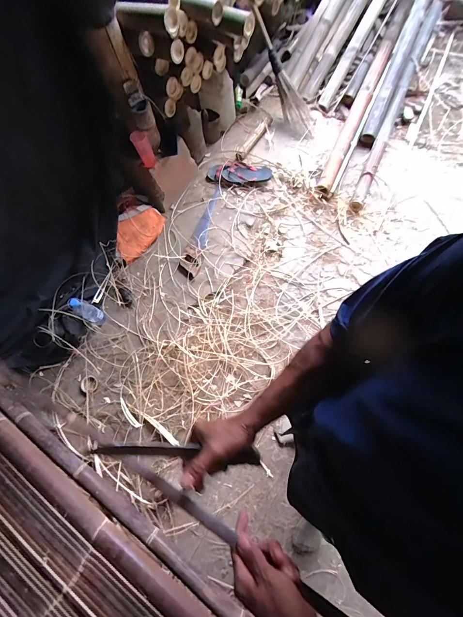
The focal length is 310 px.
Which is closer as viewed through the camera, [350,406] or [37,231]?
[350,406]

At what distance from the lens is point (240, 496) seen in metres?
1.219

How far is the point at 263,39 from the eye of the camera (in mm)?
1468

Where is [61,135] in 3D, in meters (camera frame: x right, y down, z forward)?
(-0.669, -0.681, 1.211)

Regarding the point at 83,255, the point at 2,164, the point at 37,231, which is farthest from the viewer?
the point at 83,255

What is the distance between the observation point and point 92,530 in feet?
3.058

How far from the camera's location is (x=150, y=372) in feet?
4.467

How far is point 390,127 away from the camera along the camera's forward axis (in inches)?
66.53

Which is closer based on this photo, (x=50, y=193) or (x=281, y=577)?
(x=281, y=577)

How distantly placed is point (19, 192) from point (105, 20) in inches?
26.46

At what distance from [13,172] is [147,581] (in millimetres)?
1470

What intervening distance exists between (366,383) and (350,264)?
1255mm

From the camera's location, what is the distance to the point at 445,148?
1.697 meters

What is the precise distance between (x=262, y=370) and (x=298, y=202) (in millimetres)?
883

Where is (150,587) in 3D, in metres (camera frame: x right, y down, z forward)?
(-0.232, 0.804, 0.883)

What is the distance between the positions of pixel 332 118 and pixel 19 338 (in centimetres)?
196.1

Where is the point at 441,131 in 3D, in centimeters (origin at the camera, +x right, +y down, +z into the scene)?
(118.3, -99.5, 173.1)

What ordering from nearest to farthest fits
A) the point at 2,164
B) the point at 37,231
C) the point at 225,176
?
the point at 2,164 < the point at 37,231 < the point at 225,176

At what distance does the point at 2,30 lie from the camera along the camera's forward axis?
37.01 inches

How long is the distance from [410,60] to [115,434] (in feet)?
8.152

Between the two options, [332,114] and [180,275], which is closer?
[180,275]

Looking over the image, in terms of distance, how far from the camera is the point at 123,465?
1.267 meters

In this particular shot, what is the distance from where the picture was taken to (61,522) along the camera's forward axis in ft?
3.087
